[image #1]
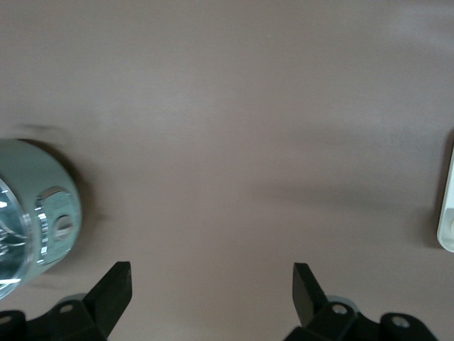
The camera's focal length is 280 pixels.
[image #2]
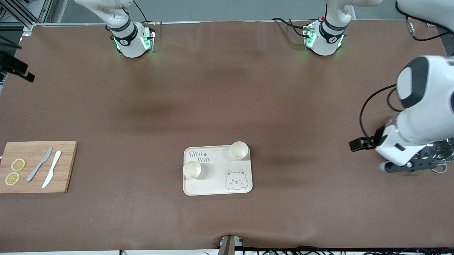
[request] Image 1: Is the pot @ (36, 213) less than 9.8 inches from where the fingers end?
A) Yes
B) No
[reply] B) No
